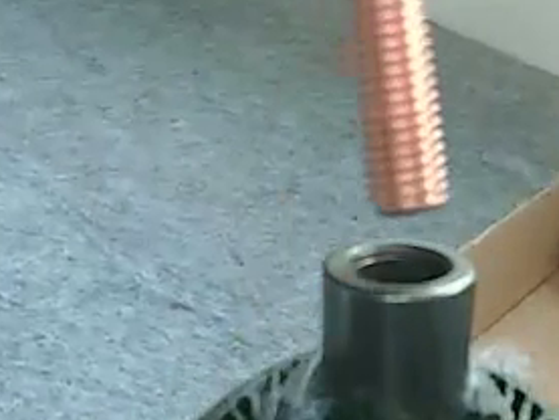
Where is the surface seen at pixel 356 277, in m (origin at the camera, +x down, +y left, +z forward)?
(0.008, -0.009, 0.103)

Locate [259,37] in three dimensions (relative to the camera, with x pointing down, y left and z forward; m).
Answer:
(-0.105, 0.012, 0.565)

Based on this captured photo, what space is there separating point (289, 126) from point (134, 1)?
0.631ft

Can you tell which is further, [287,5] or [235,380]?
[287,5]

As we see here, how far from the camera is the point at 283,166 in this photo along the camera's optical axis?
0.434 meters

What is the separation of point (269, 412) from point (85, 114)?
380 mm

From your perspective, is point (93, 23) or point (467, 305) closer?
point (467, 305)

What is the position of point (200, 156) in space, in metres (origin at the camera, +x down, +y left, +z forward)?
(-0.025, 0.036, 0.440)

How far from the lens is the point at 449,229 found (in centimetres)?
39.2

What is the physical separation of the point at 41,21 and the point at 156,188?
0.204m

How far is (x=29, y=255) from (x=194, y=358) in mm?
88

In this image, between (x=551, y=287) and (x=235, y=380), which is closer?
(x=235, y=380)

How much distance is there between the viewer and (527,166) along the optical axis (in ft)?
1.445

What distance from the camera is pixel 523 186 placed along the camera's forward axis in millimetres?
425

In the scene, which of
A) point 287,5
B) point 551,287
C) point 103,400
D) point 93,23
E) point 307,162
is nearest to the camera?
point 103,400

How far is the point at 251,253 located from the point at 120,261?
50 millimetres

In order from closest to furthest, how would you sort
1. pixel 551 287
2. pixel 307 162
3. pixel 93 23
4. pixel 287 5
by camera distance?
pixel 551 287
pixel 307 162
pixel 93 23
pixel 287 5

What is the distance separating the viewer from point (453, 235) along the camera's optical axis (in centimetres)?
38.8

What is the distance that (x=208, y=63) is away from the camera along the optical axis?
0.530 metres

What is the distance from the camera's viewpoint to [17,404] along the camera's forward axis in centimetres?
30.3

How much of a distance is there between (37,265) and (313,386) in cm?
27.0

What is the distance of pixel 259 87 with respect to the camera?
506 mm

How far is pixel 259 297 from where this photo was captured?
13.79 inches
